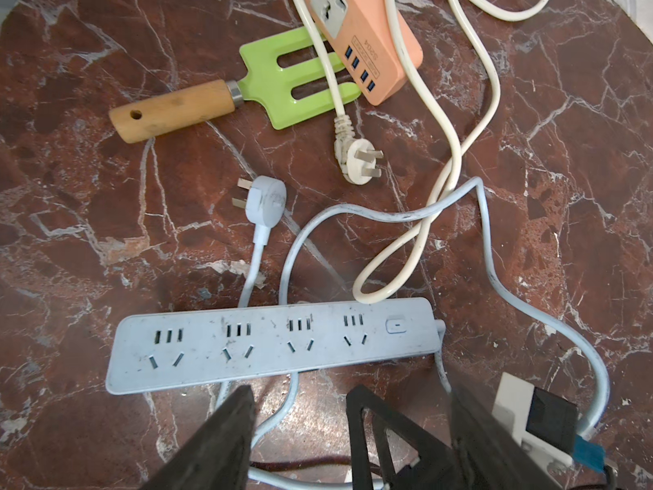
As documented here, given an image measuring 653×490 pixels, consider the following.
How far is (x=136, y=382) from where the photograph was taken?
17.4 centimetres

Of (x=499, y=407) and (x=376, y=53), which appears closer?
(x=499, y=407)

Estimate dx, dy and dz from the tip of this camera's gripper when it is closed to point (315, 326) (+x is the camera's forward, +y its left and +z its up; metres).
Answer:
(0.114, 0.016, -0.008)

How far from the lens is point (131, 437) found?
0.747ft

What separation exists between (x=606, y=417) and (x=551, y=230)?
236mm

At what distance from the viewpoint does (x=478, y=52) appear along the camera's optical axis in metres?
0.267

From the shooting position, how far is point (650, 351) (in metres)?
0.321

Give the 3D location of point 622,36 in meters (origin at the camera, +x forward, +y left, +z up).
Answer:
(0.304, -0.366, 0.241)

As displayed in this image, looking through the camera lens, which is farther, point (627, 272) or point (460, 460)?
point (627, 272)

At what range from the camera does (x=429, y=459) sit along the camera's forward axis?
149mm

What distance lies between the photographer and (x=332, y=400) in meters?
0.253

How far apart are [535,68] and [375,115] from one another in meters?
0.201

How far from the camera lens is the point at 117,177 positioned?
0.222 metres

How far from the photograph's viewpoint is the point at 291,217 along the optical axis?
0.800ft

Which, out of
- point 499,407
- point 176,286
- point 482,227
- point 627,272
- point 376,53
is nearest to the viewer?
point 499,407

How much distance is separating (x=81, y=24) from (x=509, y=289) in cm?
43.1

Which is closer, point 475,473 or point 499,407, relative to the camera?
point 475,473

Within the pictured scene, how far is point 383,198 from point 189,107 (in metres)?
0.169

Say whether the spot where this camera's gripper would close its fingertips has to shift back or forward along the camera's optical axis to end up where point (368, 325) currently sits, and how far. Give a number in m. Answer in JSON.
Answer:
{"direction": "forward", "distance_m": 0.122}

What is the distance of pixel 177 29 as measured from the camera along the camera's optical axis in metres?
0.227

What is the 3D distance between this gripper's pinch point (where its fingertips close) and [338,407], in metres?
0.183

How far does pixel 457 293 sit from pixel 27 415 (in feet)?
1.177

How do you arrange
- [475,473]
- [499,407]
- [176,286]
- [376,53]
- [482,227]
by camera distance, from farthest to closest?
[482,227]
[176,286]
[376,53]
[499,407]
[475,473]

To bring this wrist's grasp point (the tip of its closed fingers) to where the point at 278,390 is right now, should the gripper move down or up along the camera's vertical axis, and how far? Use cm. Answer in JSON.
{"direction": "down", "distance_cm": 6.8}

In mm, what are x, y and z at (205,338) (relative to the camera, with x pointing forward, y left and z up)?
(190, 79, -58)

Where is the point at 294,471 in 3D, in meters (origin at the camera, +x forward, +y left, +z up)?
(0.249, 0.027, -0.189)

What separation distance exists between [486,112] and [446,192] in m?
0.129
